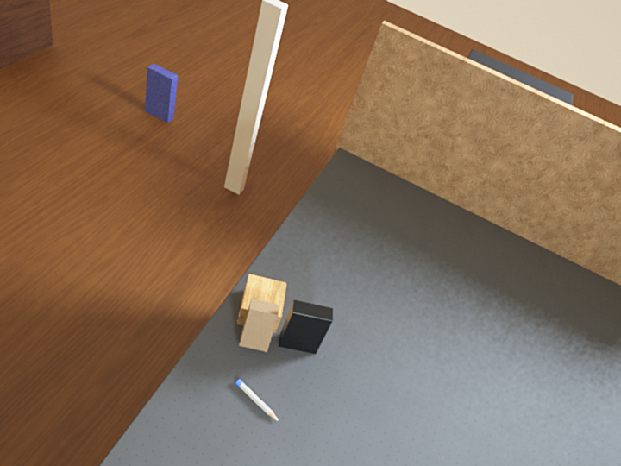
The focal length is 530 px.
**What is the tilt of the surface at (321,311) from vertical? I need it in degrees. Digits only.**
90

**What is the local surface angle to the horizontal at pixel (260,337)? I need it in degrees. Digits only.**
69

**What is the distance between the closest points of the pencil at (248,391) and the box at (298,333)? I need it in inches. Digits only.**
4.1

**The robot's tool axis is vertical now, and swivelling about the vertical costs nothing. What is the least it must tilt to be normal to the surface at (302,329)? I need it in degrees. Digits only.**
90

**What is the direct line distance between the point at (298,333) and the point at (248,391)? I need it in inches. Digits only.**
5.2

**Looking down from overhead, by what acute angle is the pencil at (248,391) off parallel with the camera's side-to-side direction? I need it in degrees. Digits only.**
40

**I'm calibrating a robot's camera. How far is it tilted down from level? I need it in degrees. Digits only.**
43

